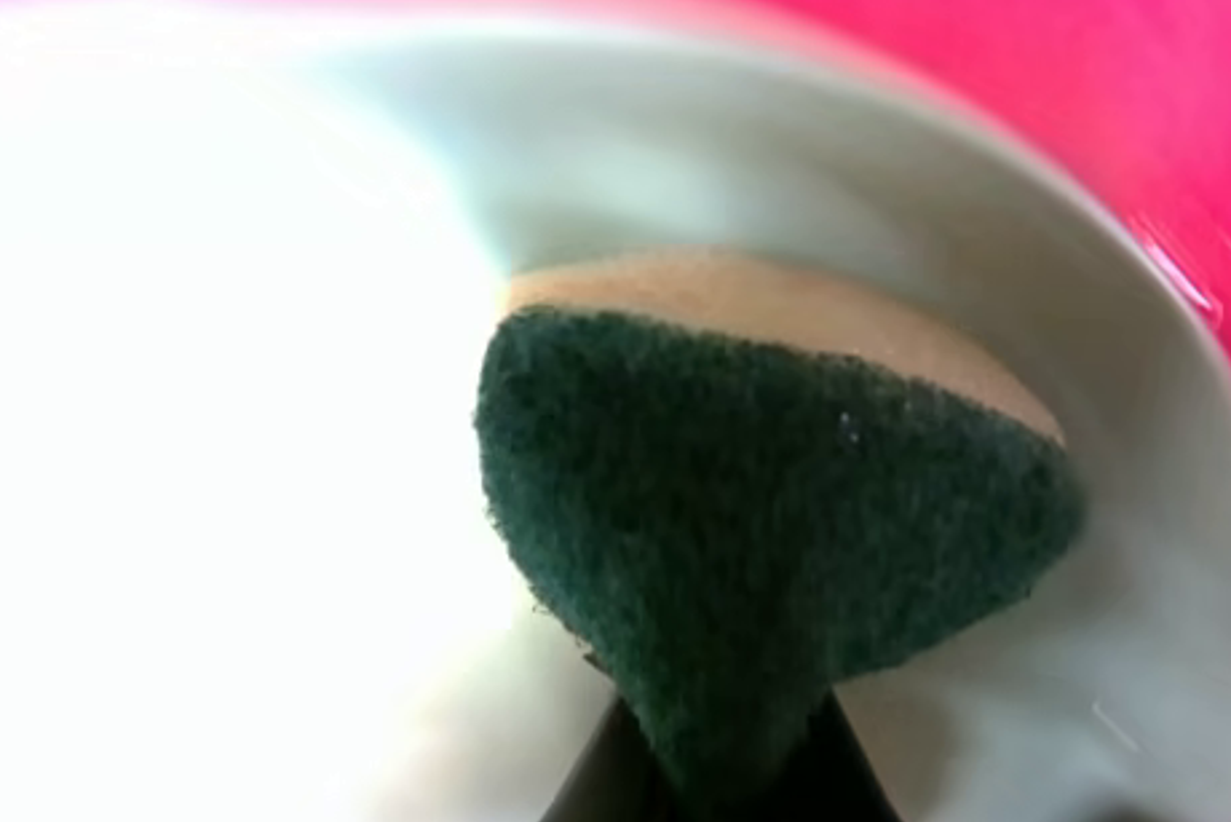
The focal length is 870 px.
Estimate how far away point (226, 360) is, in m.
0.073
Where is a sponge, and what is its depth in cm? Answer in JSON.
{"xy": [774, 512], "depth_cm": 6.9}
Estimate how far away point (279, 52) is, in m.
0.066
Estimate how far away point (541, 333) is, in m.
0.073
